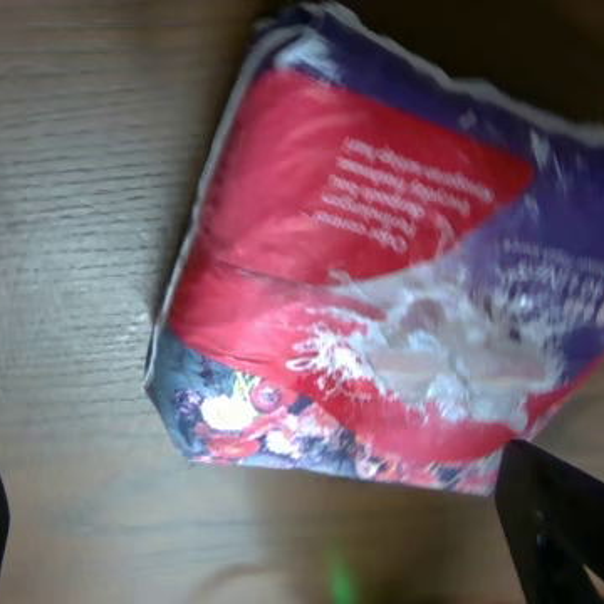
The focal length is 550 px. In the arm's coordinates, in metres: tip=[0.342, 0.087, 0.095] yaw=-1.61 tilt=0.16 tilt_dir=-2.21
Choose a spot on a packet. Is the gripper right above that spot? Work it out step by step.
Packet: pixel (437, 240)
Where the gripper would land: (207, 317)
Gap right in the image ≈ 0.058 m
Gap up in the image ≈ 0.023 m
Image right, in the arm's axes = (cos(yaw), sin(yaw)) = (cos(-1.61), sin(-1.61)) = (-0.039, -0.999)
Image up, in the arm's axes = (-sin(yaw), cos(yaw)) = (0.999, -0.039)
Move = gap right · image right + gap up · image up = 0.058 · (-0.039, -0.999) + 0.023 · (0.999, -0.039) = (0.021, -0.059) m
Target = tip + move = (0.342, 0.087) + (0.021, -0.059) = (0.363, 0.028) m
Distance to move = √(0.021² + (-0.059)²) = 0.063 m
Lined up (within 0.02 m)? 0.063 ≥ 0.02, so no
